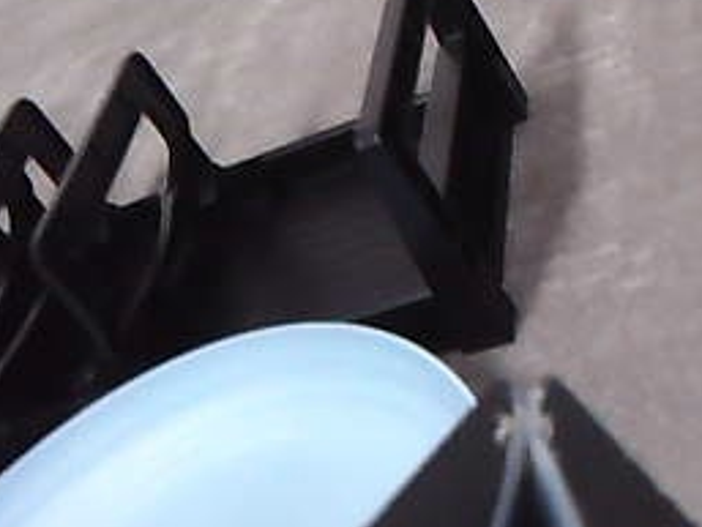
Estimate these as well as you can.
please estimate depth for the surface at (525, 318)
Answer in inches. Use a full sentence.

The picture puts the surface at (525, 318) at a depth of 14in.

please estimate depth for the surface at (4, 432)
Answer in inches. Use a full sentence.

The picture puts the surface at (4, 432) at a depth of 16in.

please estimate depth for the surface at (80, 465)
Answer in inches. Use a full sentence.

The picture puts the surface at (80, 465) at a depth of 14in.

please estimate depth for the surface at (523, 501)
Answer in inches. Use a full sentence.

The picture puts the surface at (523, 501) at a depth of 4in.

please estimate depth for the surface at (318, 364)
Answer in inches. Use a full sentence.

The picture puts the surface at (318, 364) at a depth of 13in.

